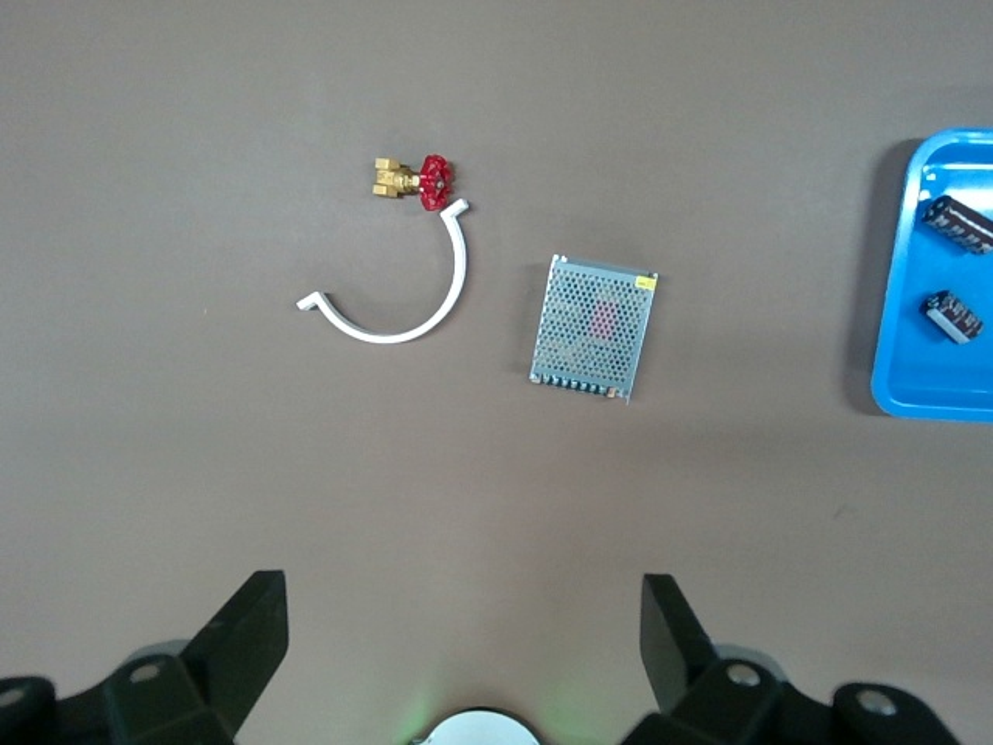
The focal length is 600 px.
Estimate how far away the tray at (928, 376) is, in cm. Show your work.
Physical span ≈ 25.7 cm
Edges: (932, 137), (932, 418)
Span in pixels = 418 - 137 = 281 px
Depth = focal length × physical span / span in pixels = 600 × 25.7 / 281 = 54.9 cm
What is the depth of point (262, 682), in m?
0.134
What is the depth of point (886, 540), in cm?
63.1
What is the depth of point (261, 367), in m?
0.644
